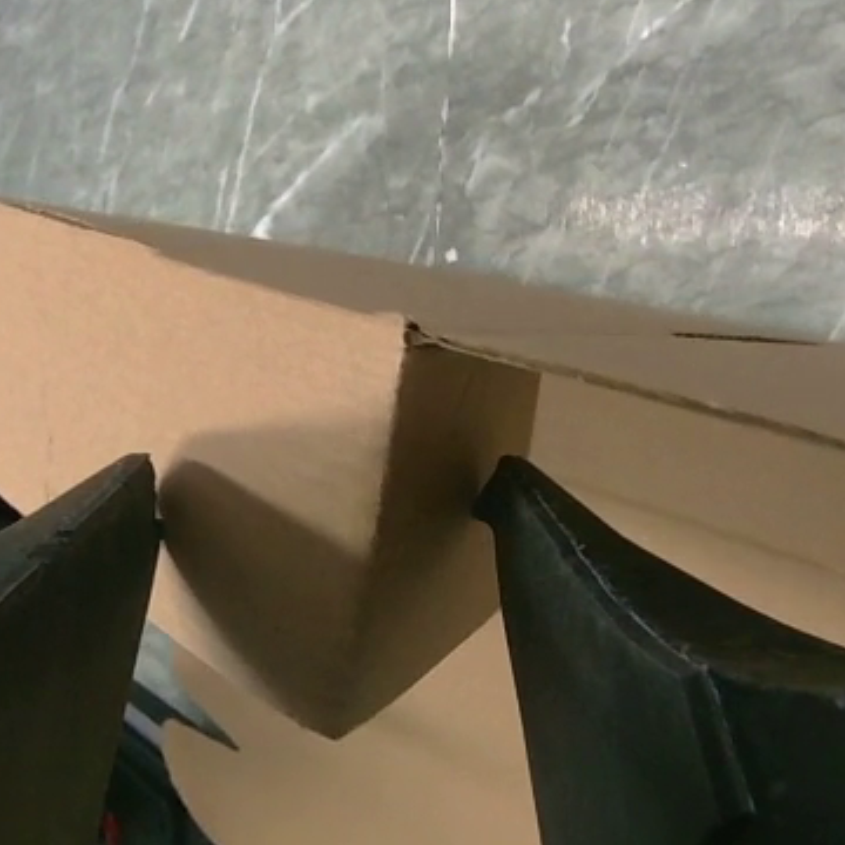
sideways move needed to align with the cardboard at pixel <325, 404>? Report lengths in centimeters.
0.1 cm right
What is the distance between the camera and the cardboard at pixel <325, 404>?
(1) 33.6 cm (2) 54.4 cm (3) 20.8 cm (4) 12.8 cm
4
